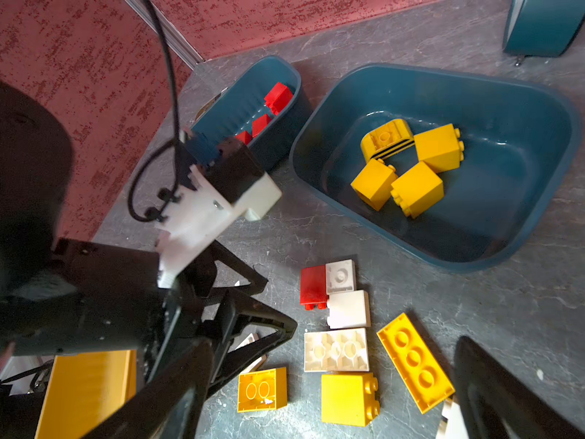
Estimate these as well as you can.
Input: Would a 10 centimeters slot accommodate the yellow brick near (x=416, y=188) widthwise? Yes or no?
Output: Yes.
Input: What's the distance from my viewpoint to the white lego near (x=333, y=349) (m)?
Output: Approximately 0.232 meters.
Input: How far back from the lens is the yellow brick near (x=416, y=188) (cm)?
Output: Approximately 24.3 centimeters.
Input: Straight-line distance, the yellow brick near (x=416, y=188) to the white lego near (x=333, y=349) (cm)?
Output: Approximately 16.6 centimeters.
